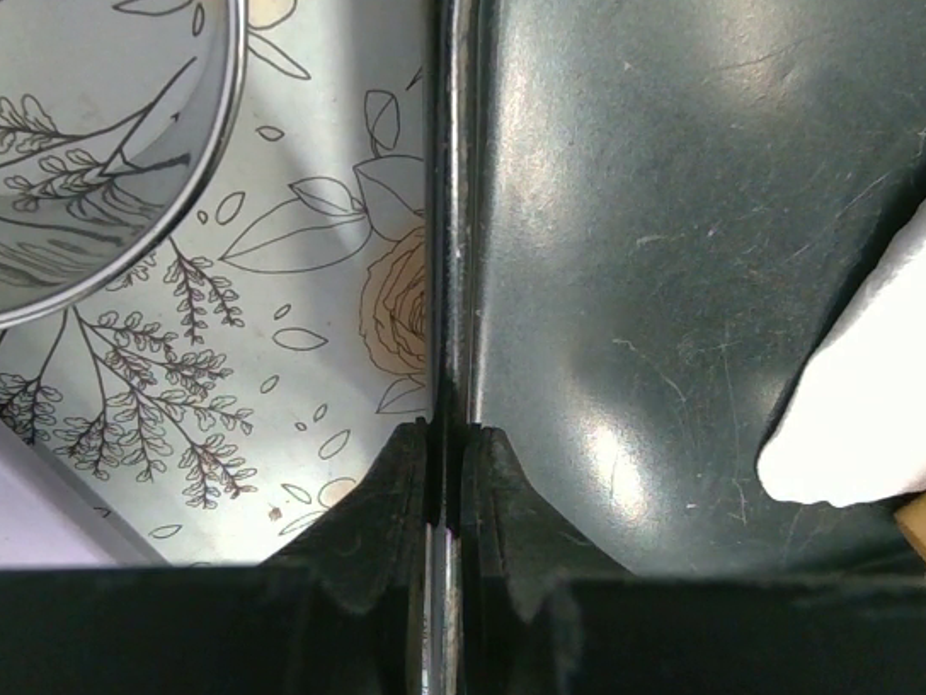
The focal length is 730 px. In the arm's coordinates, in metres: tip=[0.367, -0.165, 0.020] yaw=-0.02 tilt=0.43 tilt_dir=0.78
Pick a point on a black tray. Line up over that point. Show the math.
Black tray: pixel (691, 208)
Spot straight below the gripper: (440, 413)
Gap right in the picture: about 0.052 m
Gap up in the picture: about 0.041 m
Picture right, in the arm's axes = (cos(yaw), sin(yaw)) = (cos(-0.02), sin(-0.02)) = (1.000, -0.020)
Picture up, in the arm's axes = (-sin(yaw), cos(yaw)) = (0.020, 1.000)
Move = gap right * picture right + gap up * picture up = 0.052 * (1.000, -0.020) + 0.041 * (0.020, 1.000) = (0.053, 0.040) m
Goal = tip + move = (0.367, -0.165) + (0.053, 0.040) = (0.420, -0.125) m
Length of the move = sqrt(0.053^2 + 0.040^2) = 0.066 m
Already lined up (within 0.02 m)? 0.066 >= 0.02, so no
